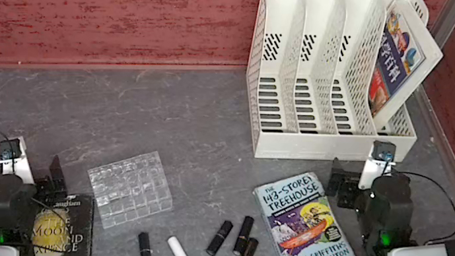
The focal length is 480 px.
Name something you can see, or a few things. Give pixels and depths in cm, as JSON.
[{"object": "black lipstick", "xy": [238, 250], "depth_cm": 91.9}, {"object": "black lipstick", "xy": [145, 253], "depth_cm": 91.0}, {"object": "colourful book in rack", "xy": [405, 54], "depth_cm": 96.1}, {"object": "black Maugham book", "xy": [57, 254], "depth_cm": 89.4}, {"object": "blue Treehouse book", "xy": [310, 241], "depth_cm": 91.2}, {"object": "white file organizer rack", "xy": [309, 74], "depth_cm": 121.7}]
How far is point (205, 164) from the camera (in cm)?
105.3
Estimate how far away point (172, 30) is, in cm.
118.0
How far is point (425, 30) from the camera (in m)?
0.970
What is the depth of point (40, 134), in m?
1.106
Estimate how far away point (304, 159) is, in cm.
106.3
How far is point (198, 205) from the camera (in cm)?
98.7
